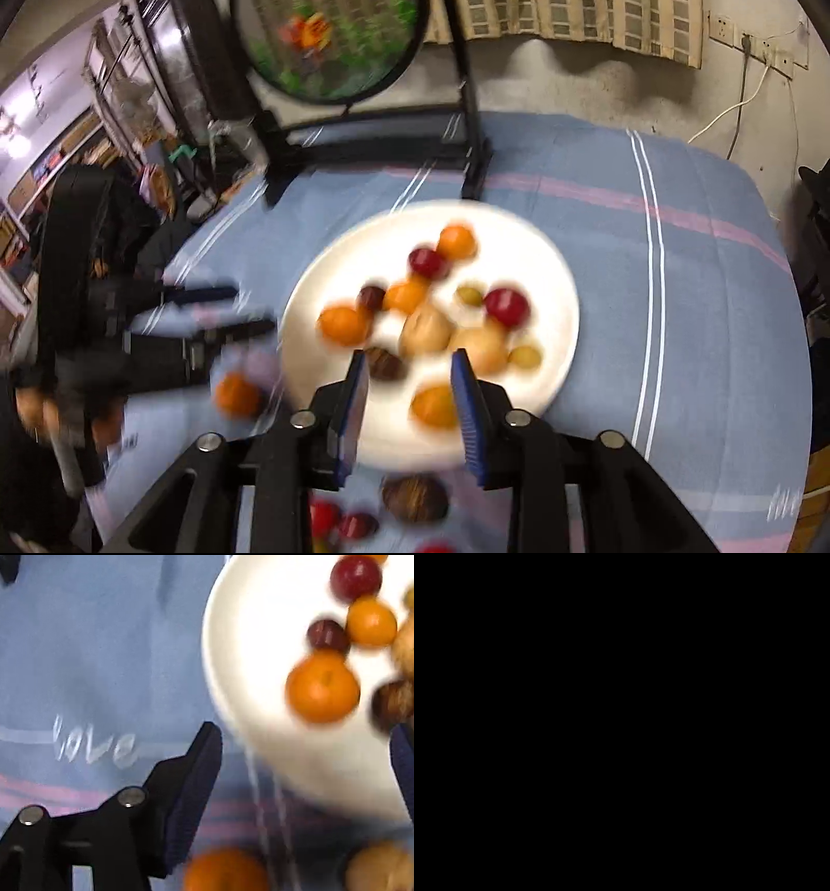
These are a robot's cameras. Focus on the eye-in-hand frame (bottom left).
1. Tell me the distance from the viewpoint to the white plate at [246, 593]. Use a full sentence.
From where the picture was taken, the white plate at [246, 593] is about 24.2 centimeters away.
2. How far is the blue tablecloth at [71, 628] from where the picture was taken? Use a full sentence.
The blue tablecloth at [71, 628] appears at a camera distance of 27.7 centimeters.
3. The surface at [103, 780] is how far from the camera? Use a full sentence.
The distance from the camera to the surface at [103, 780] is 23.0 centimeters.
